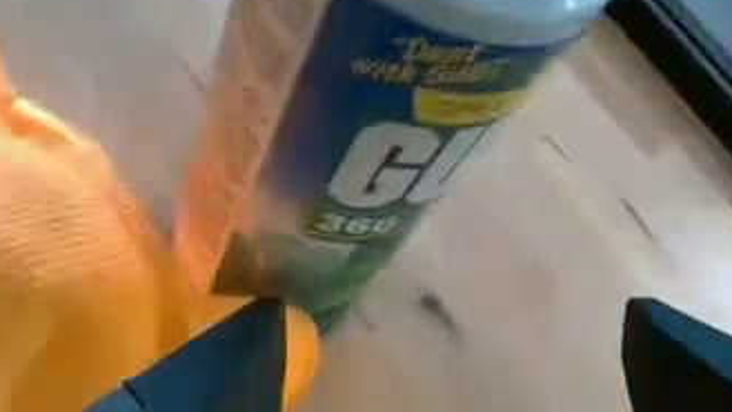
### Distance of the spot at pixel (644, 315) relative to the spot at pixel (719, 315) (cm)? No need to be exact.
roughly 25 centimeters

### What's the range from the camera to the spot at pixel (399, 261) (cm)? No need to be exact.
roughly 27 centimeters

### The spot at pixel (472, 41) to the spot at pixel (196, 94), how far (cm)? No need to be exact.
roughly 18 centimeters

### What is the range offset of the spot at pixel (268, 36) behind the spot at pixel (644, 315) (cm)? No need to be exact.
roughly 4 centimeters

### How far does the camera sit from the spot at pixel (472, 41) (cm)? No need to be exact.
roughly 12 centimeters

